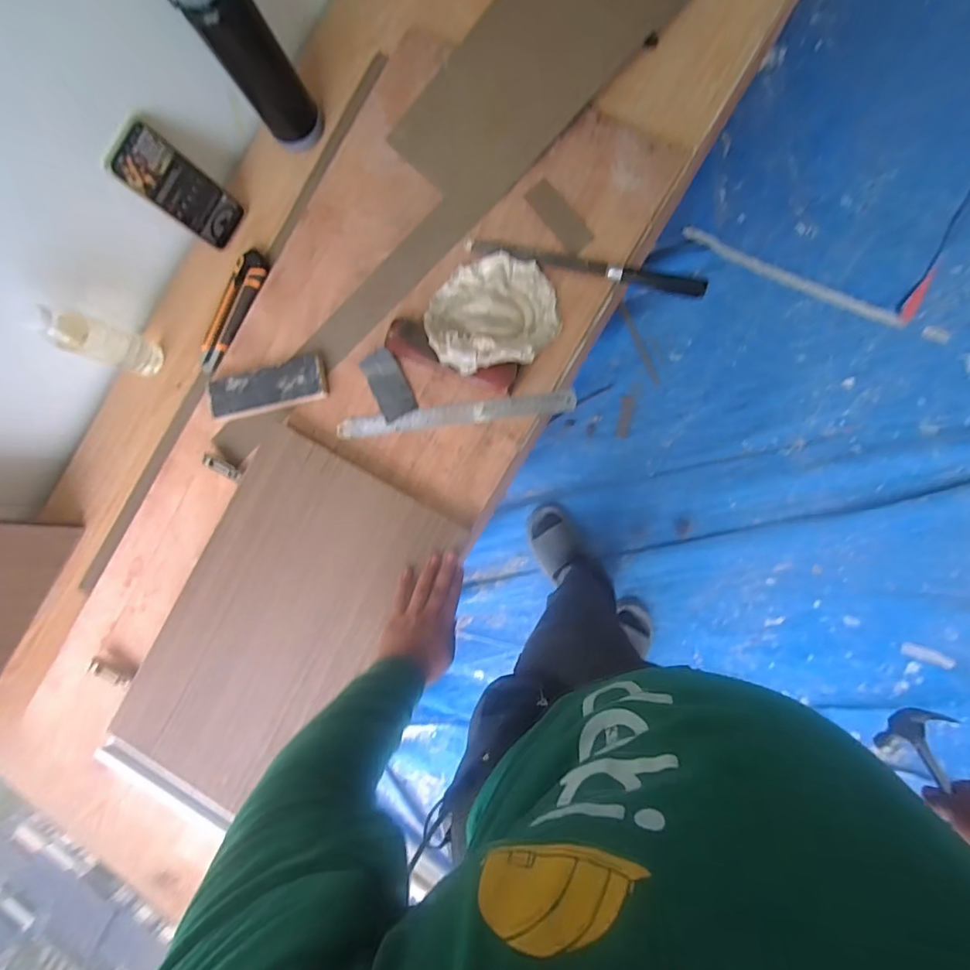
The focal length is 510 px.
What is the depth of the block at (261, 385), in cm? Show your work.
Edges: (209, 403), (326, 372)
Actual size across the view ≈ 17.6 cm
Size in pixels = √((326 - 209)² + (403 - 372)²) = 121 px
Depth = focal length · actual size / size in pixels = 510 · 17.6 / 121 = 74.2 cm
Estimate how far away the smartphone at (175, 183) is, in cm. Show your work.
Edges: (118, 138), (233, 234)
Actual size across the view ≈ 21.1 cm
Size in pixels = √((233 - 118)² + (234 - 138)²) = 150 px
Depth = focal length · actual size / size in pixels = 510 · 21.1 / 150 = 71.7 cm
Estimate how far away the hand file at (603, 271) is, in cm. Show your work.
Edges: (469, 247), (706, 290)
Actual size across the view ≈ 32.8 cm
Size in pixels = √((706 - 469)² + (290 - 247)²) = 241 px
Depth = focal length · actual size / size in pixels = 510 · 32.8 / 241 = 69.4 cm
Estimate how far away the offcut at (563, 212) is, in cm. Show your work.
Edges: (535, 184), (584, 248)
Actual size across the view ≈ 11.3 cm
Size in pixels = √((584 - 535)² + (248 - 184)²) = 81 px
Depth = focal length · actual size / size in pixels = 510 · 11.3 / 81 = 71.1 cm
